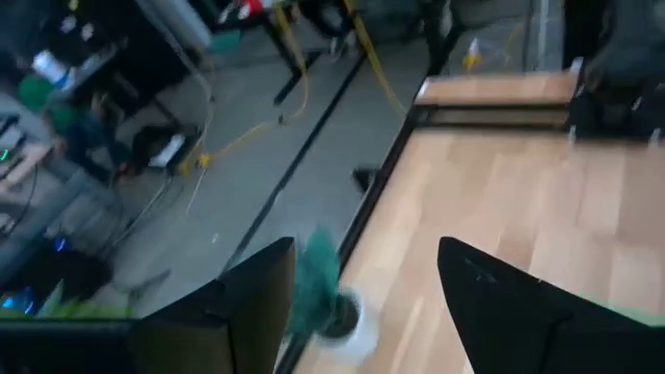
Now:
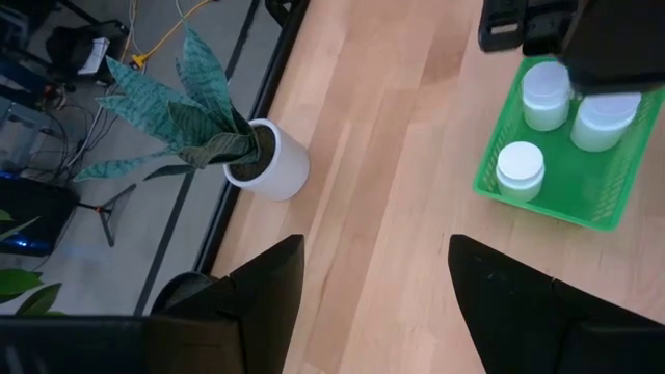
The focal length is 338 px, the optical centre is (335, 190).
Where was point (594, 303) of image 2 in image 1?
on the gripper
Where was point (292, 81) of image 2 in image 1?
[368, 245]
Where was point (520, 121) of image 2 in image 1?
hidden
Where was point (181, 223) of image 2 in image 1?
hidden
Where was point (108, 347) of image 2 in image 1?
on the gripper
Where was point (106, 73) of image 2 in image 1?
[173, 165]
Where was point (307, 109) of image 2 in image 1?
[380, 276]
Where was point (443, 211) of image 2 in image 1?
out of view
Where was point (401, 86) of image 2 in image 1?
hidden
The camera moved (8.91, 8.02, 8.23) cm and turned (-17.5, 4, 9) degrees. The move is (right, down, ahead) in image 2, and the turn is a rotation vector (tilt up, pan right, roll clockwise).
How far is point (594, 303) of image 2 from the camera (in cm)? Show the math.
In image 1: it moves with the camera, so can't triangulate
Depth ≈ 6.2 cm
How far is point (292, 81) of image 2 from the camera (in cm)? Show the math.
In image 1: (368, 245)
Lens distortion: small
Without the rotation = (368, 245) rotated by (17.5, -4, -9) degrees = (344, 137)
Shift in y = 137 - 81 = 56 px
Pixels from centre = 137 - 190 = -53 px
Depth = (focal length · move down - pixels from centre · move ahead) / shift = (338 · 8.02 - (-53) · 8.23) / 56 = (2710.76 - (-436.19)) / 56 = 3146.95 / 56 = 56.2 cm
